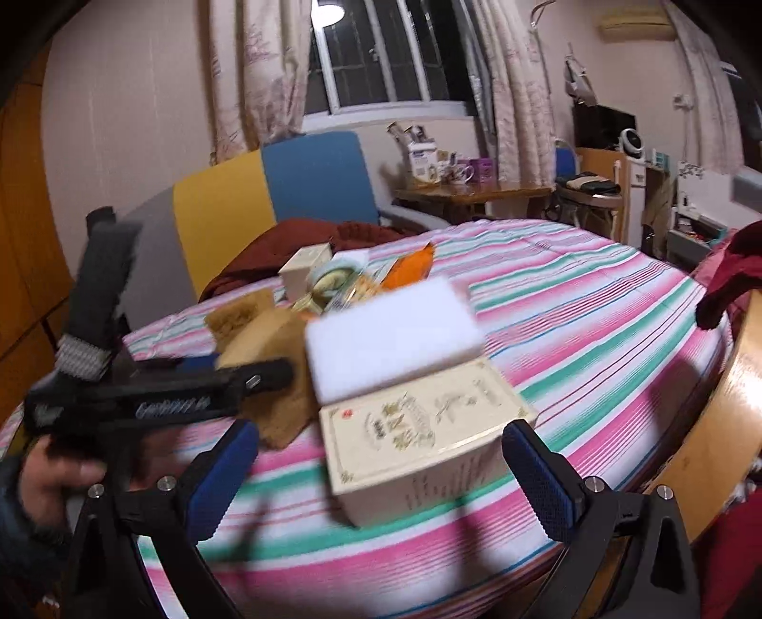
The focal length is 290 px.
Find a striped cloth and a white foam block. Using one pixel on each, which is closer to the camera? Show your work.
Striped cloth: pixel (596, 324), depth ≈ 24.0 cm
White foam block: pixel (391, 328), depth ≈ 16.6 cm
Comparison: 16.6 < 24.0
Closer to the camera: white foam block
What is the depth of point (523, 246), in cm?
45.1
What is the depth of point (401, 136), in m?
1.049
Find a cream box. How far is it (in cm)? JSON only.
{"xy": [419, 428], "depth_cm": 12.6}
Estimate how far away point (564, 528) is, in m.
0.055
